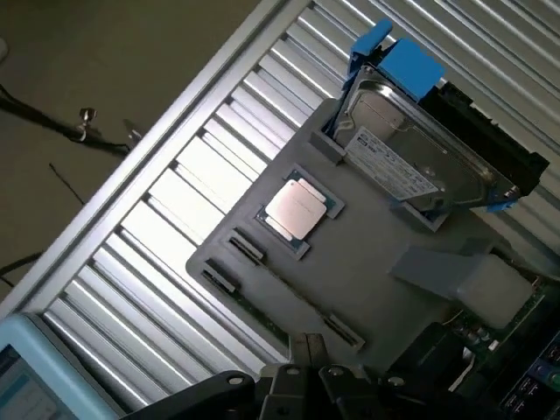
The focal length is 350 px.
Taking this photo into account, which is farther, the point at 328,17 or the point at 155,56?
the point at 155,56

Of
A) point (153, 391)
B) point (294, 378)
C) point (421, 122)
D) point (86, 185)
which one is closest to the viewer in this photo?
point (294, 378)

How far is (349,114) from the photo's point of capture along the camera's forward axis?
0.21m

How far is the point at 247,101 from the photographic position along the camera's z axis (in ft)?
1.06

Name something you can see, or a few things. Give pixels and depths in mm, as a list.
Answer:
- CPU (298,211): 296 mm
- tray (367,262): 306 mm
- ram stick (289,289): 290 mm
- silver hard drive (411,162): 205 mm

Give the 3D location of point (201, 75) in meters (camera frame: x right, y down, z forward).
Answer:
(-0.073, -0.131, 0.323)

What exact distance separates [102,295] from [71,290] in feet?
0.10

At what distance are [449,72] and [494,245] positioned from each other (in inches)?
6.59

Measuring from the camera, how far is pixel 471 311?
0.17 m

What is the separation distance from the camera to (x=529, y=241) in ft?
1.02

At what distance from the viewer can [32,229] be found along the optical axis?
125.0 cm

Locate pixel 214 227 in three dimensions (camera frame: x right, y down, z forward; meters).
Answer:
(-0.058, 0.013, 0.313)

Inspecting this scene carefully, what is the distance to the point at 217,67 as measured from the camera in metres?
0.32

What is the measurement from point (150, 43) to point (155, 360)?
1.28 metres

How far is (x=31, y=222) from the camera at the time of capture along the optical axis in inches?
49.27

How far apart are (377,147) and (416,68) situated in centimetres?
7.0

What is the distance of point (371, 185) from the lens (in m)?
0.31
